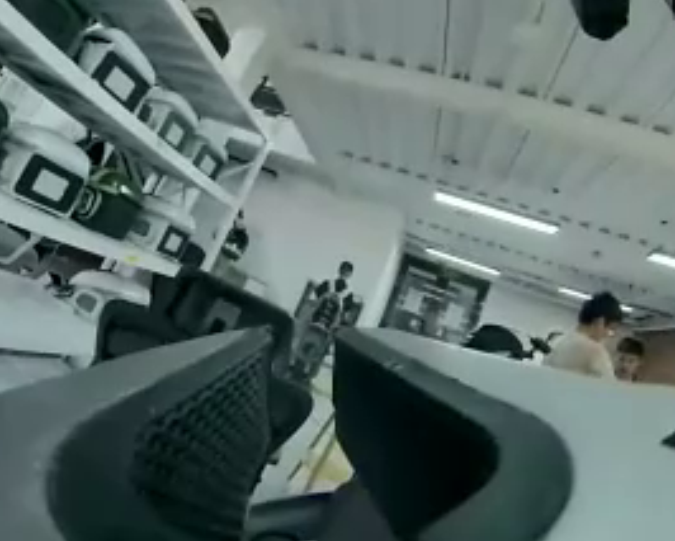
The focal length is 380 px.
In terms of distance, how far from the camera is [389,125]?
350.8 centimetres

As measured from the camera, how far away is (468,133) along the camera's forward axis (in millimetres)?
3094

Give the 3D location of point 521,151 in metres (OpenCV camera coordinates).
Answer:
(1.607, -0.950, 3.041)

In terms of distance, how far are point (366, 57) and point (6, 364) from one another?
3.02 m

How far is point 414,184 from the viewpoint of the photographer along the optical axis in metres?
4.68

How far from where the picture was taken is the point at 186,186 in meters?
2.04

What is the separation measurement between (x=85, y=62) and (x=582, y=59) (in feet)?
8.25

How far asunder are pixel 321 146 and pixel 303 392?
3749mm

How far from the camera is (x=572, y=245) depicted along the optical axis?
465.8 centimetres

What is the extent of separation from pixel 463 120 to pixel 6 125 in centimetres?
303.9

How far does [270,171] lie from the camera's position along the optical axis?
18.694ft

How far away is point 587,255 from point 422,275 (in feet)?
7.73

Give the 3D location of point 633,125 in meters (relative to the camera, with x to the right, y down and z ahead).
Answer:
(2.073, -0.853, 2.183)

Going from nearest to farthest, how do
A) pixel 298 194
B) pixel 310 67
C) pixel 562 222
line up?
pixel 310 67 < pixel 562 222 < pixel 298 194

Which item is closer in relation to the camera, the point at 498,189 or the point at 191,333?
the point at 191,333

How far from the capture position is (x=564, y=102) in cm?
225.7

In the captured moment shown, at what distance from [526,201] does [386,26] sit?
2683 millimetres

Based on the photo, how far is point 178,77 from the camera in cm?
163.1

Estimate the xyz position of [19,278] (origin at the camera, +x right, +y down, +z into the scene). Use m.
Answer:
(-1.445, 0.126, 1.475)

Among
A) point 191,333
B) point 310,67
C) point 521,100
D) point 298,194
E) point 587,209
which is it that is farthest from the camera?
point 298,194

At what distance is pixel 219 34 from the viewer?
145.7 cm

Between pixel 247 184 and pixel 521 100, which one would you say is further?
pixel 521 100
